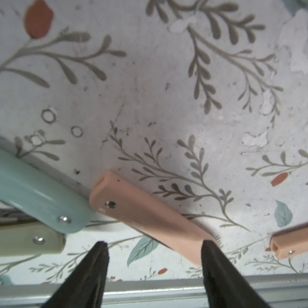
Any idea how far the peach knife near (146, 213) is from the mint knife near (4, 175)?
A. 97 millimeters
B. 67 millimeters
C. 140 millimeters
B
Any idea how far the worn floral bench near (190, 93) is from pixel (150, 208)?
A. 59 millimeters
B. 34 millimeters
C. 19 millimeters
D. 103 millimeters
A
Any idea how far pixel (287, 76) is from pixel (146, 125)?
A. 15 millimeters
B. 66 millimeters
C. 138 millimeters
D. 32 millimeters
B
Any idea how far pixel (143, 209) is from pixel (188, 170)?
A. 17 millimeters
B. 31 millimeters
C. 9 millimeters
B
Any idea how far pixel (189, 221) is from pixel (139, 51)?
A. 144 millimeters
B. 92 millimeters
B
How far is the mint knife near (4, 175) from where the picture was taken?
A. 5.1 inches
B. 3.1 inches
B
